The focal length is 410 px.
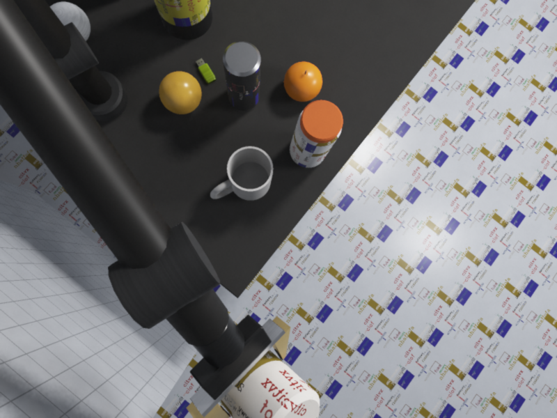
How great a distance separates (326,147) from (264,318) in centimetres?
81.7

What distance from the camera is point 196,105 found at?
2.154 feet

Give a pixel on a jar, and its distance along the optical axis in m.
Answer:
(315, 133), 0.542 m

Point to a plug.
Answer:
(205, 71)

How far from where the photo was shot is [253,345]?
38.7cm

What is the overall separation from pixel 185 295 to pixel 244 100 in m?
0.42

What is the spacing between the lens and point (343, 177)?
1.34 m

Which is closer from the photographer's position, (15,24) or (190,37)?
(15,24)

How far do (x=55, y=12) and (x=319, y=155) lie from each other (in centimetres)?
46.4

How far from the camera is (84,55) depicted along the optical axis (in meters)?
0.52

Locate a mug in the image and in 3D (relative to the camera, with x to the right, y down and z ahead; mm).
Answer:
[246,175], at (-53, -56, 676)

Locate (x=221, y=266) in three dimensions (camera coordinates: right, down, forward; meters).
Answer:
(-0.092, 0.093, 0.657)

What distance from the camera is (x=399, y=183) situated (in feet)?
4.42

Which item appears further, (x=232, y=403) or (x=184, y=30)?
(x=184, y=30)

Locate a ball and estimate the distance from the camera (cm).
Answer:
(179, 93), 62.6 cm

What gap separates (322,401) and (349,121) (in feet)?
2.98

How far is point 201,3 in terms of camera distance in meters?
0.64

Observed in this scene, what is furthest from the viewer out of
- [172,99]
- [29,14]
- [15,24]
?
[172,99]

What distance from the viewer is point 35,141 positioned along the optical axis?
25.8cm

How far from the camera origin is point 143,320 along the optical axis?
28.9cm

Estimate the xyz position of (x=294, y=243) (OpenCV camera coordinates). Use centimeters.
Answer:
(5.0, 11.0, 129.8)
